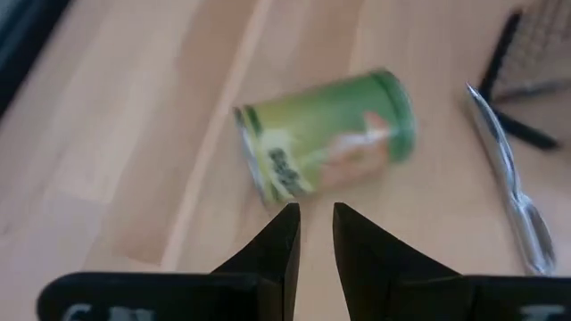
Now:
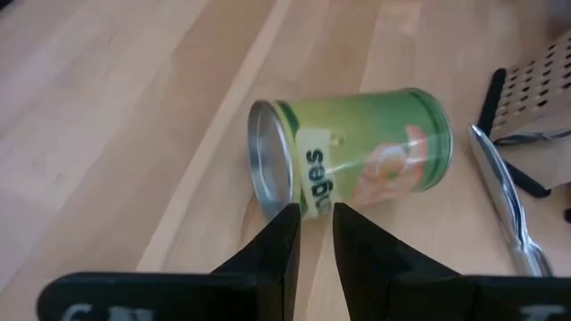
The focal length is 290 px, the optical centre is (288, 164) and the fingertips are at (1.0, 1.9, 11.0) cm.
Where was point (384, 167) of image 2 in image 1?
[344, 152]
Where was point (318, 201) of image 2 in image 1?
[290, 188]
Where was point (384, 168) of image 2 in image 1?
[345, 152]
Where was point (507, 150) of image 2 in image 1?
[511, 104]
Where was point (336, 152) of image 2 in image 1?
[297, 147]
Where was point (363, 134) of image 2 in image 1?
[321, 127]
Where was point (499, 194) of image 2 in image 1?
[496, 152]
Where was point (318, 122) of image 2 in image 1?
[279, 124]
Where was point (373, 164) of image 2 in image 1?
[333, 151]
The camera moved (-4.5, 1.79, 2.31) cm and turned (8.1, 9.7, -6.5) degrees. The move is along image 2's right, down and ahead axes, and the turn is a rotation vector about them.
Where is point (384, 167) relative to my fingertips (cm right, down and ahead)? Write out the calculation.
Match in image 1: (344, 152)
Lens distortion: small
With the camera's turn undone = (344, 152) rotated by (-8.1, -9.7, 6.5) degrees = (293, 197)
Disparity in x = 293 - 384 = -91 px
Pixels from centre = 293 - 288 = 5 px
Depth = (focal length * move right - pixels from centre * move ahead) / disparity = (290 * (-4.5) - 5 * 2.31) / (-91) = (-1305 - 11.55) / (-91) = -1316.55 / (-91) = 14.5 cm
Right of the camera = (x - centre x) * depth / focal length = (384 - 288) * 14.5 / 290 = 4.8 cm
Down from the camera = (y - centre y) * depth / focal length = (167 - 164) * 14.5 / 290 = 0.1 cm
Offset = (right, down, depth) - fingertips = (4.8, 0.1, 14.5) - (1.0, 1.9, 11.0) = (3.8, -1.8, 3.5) cm
Would closing now pinch that exact spot? no
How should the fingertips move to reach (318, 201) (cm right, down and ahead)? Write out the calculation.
Match in image 1: (290, 188)
Lens distortion: small
With the camera's turn undone = (290, 188) rotated by (-8.1, -9.7, 6.5) degrees = (235, 228)
Disparity in x = 235 - 318 = -83 px
Pixels from centre = 235 - 288 = -53 px
Depth = (focal length * move right - pixels from centre * move ahead) / disparity = (290 * (-4.5) - (-53) * 2.31) / (-83) = (-1305 - (-122.43)) / (-83) = -1182.57 / (-83) = 14.2 cm
Right of the camera = (x - centre x) * depth / focal length = (318 - 288) * 14.2 / 290 = 1.5 cm
Down from the camera = (y - centre y) * depth / focal length = (201 - 164) * 14.2 / 290 = 1.8 cm
Offset = (right, down, depth) - fingertips = (1.5, 1.8, 14.2) - (1.0, 1.9, 11.0) = (0.5, -0.1, 3.2) cm
Would closing now pinch that exact spot? no
